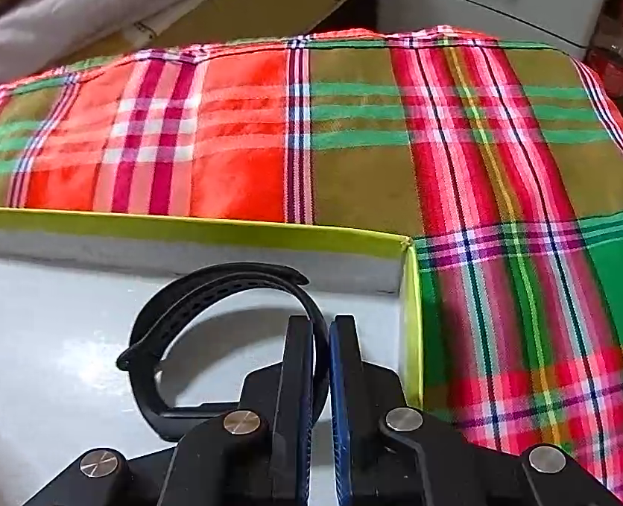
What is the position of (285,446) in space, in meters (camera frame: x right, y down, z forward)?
(-0.005, 0.036, 0.079)

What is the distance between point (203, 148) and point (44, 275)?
0.088 meters

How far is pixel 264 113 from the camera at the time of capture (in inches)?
7.74

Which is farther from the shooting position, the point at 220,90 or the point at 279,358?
the point at 220,90

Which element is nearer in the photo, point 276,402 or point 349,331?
point 276,402

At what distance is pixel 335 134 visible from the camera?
0.628ft

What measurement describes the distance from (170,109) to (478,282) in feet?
0.509

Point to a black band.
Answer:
[200,305]

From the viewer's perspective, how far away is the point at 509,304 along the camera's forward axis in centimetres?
15.2

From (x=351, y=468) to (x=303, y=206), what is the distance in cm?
11.7

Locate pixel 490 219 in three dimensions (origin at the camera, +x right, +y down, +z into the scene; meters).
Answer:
(0.069, -0.012, 0.168)

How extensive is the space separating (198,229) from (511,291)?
0.110 metres

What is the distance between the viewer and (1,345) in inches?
6.11

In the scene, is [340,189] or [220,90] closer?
[340,189]

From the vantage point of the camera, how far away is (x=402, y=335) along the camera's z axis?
0.145m

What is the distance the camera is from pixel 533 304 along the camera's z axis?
0.494ft

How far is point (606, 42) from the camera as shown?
0.657m

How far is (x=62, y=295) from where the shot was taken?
165 millimetres
